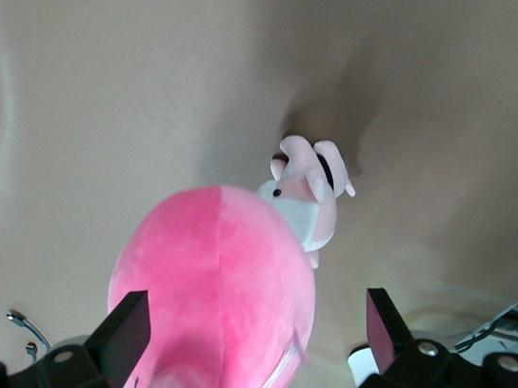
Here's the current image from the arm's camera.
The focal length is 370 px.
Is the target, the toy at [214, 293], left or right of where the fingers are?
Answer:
For the toy at [214, 293], it's left.
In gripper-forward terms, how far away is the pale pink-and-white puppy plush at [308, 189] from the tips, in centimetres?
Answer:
The pale pink-and-white puppy plush at [308, 189] is 29.8 centimetres ahead.
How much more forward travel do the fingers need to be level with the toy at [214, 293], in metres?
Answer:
About 0.014 metres.
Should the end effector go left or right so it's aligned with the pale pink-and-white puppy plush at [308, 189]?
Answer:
Right!
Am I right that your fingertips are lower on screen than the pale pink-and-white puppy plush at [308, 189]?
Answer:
Yes.
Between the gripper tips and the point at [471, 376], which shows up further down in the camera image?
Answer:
In the camera image, the point at [471, 376] appears further down.
